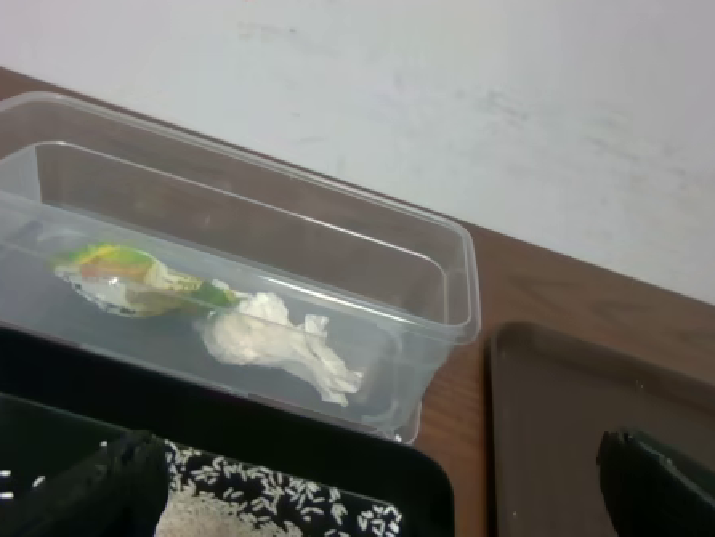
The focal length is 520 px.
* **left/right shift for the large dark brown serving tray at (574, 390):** 15.9 cm right
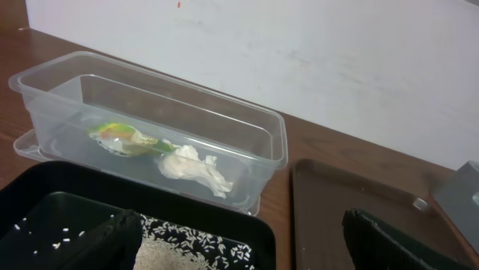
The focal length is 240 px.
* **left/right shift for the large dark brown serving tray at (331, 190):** 15.9 cm right
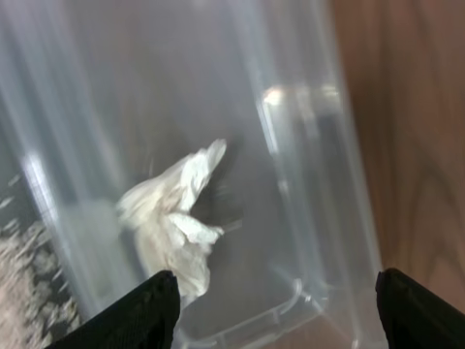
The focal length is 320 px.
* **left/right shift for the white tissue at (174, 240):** 6.4 cm left
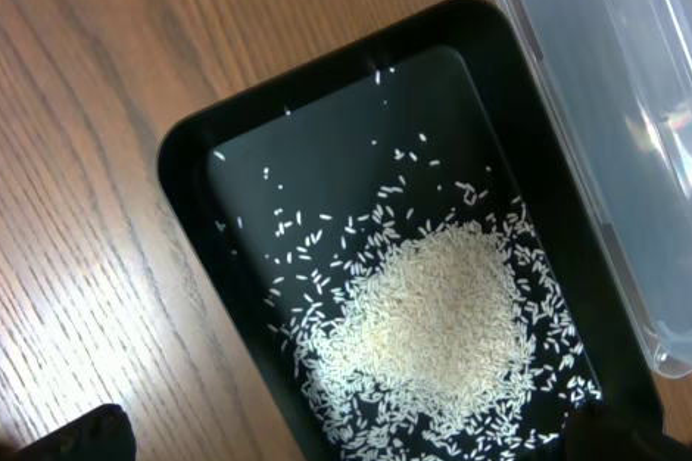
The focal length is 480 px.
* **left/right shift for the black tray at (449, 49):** 5.7 cm right
